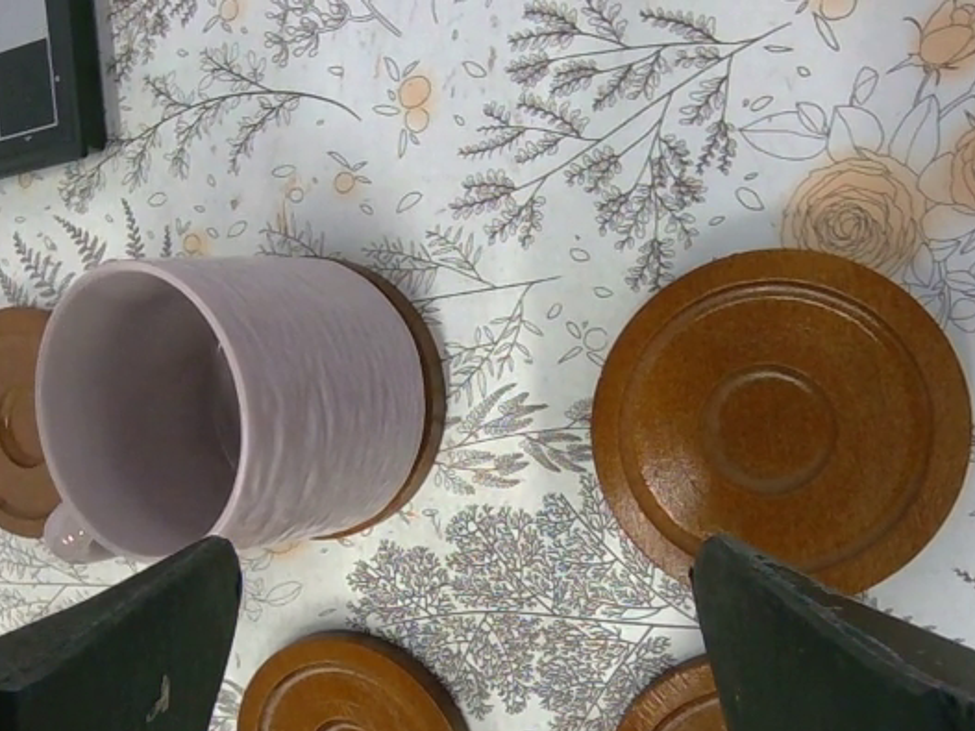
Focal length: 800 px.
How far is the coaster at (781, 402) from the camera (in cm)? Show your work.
Real size ≈ 10.7 cm
Edge pixels: (596, 399), (970, 436)
Size in pixels = sqrt((970 - 596)^2 + (436 - 399)^2) = 376 px
Depth = focal length * real size / size in pixels = 800 * 10.7 / 376 = 22.8 cm
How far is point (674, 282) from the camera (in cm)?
25.0
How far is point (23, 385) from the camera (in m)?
0.381
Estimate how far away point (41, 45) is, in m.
0.334
